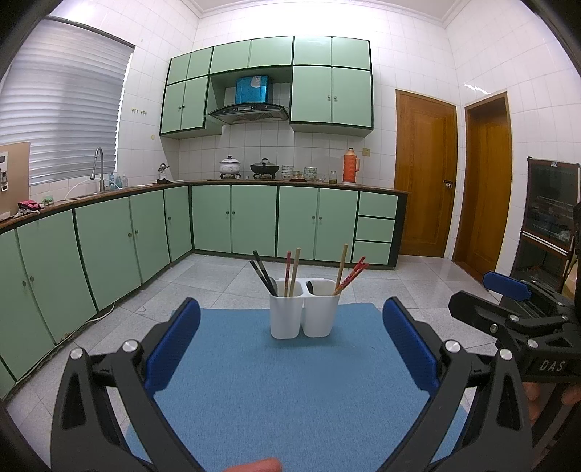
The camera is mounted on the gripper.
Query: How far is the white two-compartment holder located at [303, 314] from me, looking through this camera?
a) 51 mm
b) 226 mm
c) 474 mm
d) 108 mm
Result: c
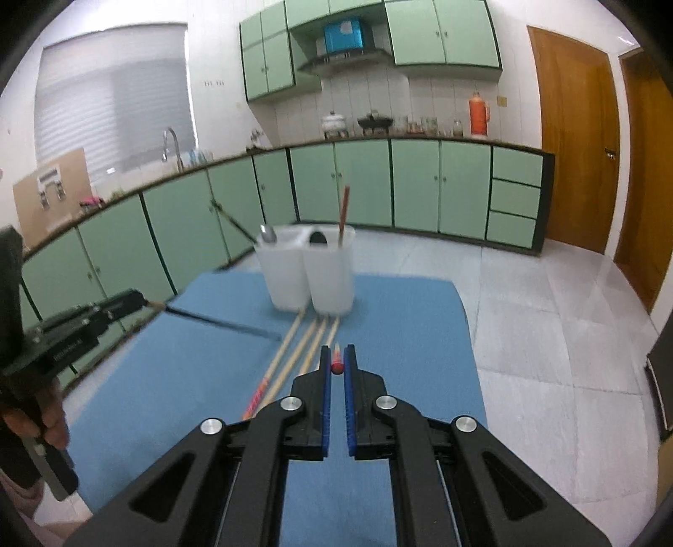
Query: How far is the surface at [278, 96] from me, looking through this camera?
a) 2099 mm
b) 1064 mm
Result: a
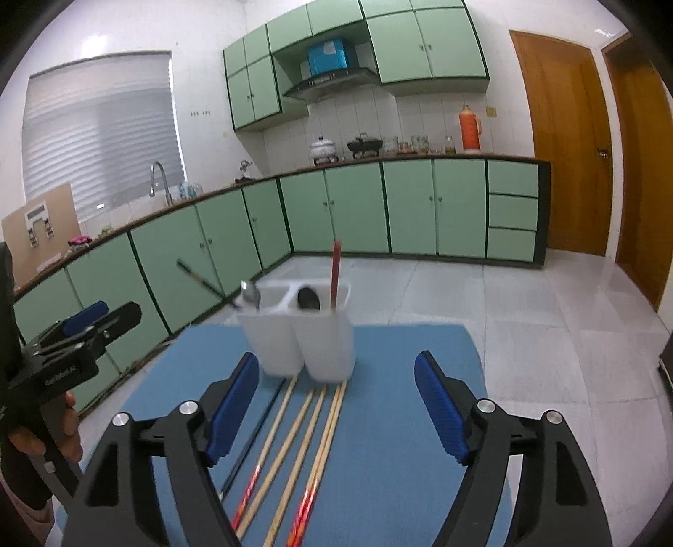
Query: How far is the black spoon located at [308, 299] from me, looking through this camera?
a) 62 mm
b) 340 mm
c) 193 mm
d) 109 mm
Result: b
